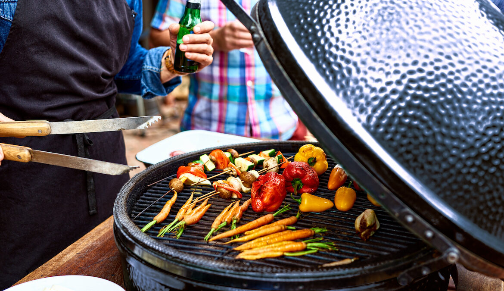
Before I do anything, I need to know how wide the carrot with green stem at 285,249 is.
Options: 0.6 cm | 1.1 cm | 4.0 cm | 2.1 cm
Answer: 2.1 cm
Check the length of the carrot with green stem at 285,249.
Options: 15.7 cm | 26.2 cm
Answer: 15.7 cm
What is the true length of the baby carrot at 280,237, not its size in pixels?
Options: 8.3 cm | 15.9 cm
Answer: 15.9 cm
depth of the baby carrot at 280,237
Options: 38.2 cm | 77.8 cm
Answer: 77.8 cm
